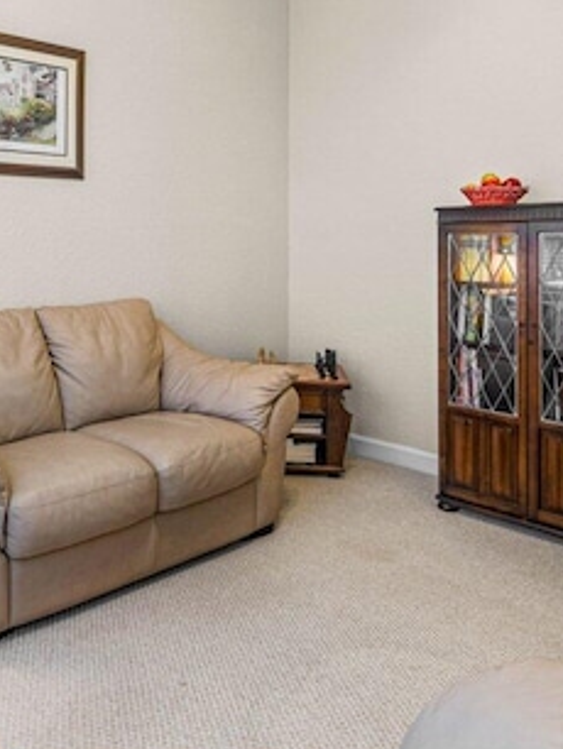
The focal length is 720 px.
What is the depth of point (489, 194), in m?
3.23
